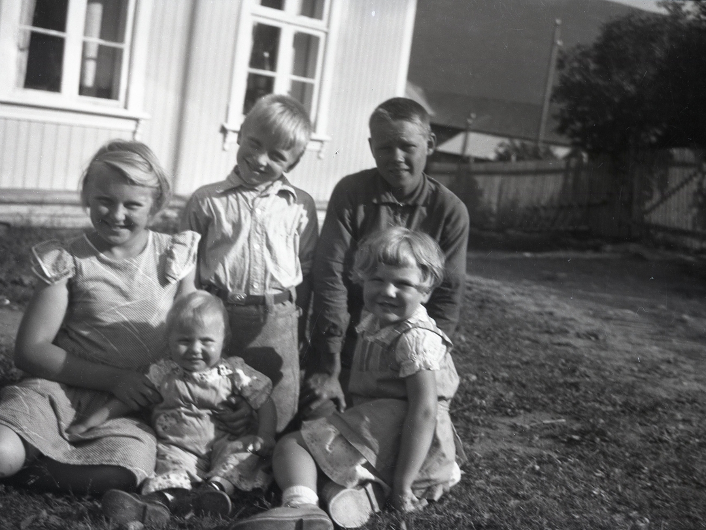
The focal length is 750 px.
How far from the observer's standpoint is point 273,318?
9.77ft

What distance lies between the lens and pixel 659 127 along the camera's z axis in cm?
1114

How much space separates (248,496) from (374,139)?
147cm

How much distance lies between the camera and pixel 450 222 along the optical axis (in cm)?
309

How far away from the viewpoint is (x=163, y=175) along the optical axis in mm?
2723

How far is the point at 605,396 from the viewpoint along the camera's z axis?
4176 millimetres

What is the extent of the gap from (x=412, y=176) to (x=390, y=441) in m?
1.11

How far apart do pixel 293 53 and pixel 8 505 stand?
5.36m

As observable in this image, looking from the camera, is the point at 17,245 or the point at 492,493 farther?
the point at 17,245

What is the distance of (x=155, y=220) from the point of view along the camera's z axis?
3023 millimetres

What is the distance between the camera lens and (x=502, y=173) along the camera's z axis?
1477 centimetres

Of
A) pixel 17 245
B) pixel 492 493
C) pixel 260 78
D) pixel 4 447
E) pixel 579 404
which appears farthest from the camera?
pixel 260 78

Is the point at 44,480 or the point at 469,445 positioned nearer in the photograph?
the point at 44,480

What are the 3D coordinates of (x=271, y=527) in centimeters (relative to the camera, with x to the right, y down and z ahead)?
(-23, 74, 214)

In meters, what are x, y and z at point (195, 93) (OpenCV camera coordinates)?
(-1.47, -1.60, 7.04)

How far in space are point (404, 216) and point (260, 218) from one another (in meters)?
0.61

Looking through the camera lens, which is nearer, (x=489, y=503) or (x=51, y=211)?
(x=489, y=503)

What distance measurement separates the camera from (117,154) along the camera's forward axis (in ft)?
8.57

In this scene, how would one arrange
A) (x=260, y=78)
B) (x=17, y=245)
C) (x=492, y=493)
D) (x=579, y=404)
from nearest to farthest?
(x=492, y=493) → (x=579, y=404) → (x=17, y=245) → (x=260, y=78)

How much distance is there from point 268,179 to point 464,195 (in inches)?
504

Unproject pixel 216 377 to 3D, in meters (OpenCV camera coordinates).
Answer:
(-0.48, 0.40, 2.66)

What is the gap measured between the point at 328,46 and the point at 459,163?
10569 mm

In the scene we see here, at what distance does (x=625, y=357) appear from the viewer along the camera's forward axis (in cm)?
520
